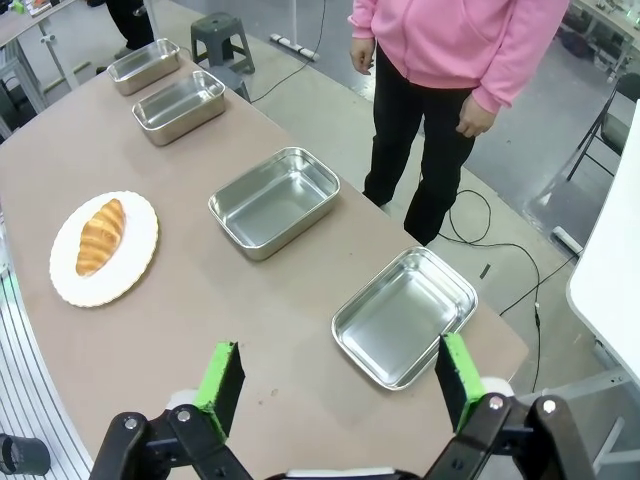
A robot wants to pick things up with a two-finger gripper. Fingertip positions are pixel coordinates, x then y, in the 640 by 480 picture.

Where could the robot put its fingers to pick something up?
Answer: [[310, 205], [330, 226]]

